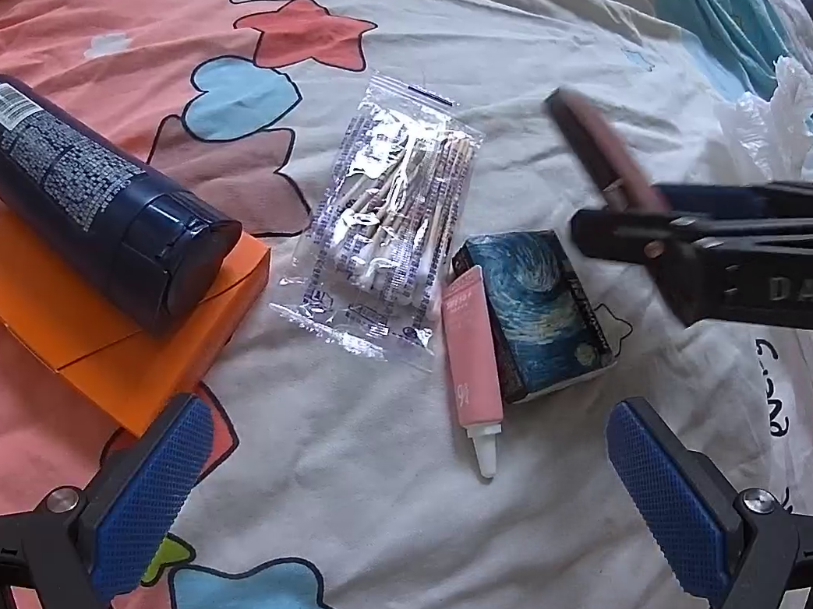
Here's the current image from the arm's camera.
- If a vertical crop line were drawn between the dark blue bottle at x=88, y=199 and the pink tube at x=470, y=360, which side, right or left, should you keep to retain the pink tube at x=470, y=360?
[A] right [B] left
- [A] right
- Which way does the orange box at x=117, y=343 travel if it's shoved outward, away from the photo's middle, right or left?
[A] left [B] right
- [A] left
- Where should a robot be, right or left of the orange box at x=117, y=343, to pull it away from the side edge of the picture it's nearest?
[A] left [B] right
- [B] right
